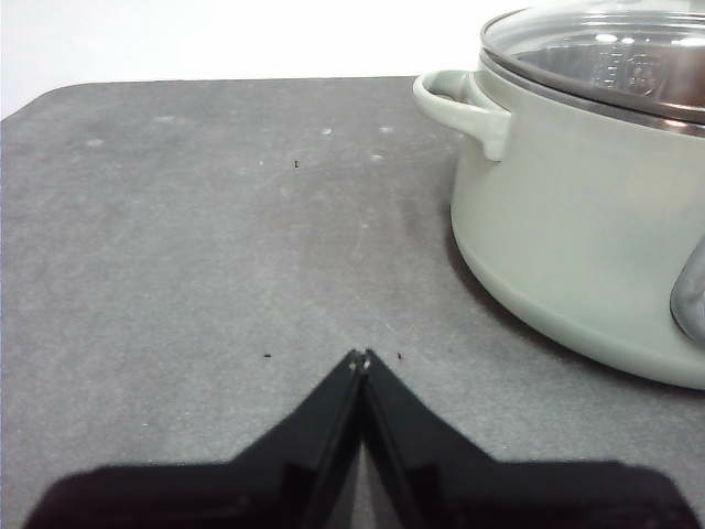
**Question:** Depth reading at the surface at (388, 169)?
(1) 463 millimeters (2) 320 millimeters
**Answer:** 1

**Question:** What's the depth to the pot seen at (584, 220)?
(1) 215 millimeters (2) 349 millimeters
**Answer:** 1

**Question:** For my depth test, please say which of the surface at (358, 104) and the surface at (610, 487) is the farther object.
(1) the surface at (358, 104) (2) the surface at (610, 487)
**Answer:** 1

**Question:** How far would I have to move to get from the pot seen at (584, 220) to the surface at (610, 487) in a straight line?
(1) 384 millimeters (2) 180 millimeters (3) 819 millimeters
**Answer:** 2

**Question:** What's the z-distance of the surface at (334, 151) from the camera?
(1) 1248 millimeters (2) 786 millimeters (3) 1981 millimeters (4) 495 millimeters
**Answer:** 4

